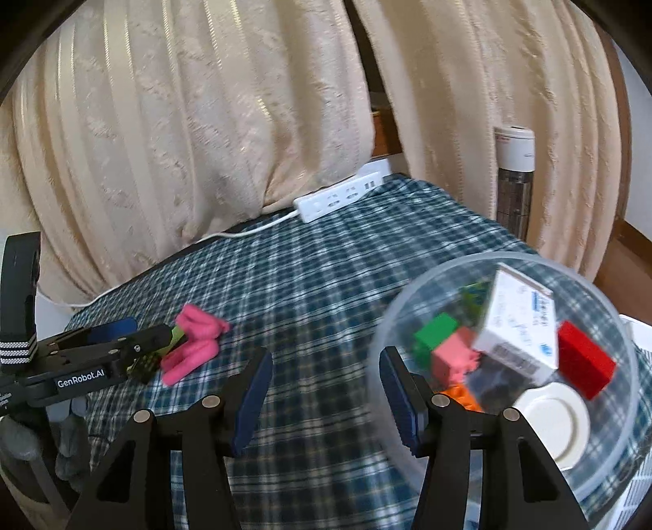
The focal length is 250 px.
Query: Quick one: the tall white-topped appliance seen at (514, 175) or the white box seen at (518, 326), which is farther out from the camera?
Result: the tall white-topped appliance
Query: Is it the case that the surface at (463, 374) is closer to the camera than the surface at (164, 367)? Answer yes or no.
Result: yes
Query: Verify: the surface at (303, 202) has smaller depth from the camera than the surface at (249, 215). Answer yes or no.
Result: yes
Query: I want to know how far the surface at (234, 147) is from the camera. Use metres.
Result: 0.386 m
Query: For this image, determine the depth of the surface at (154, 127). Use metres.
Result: 0.362 m
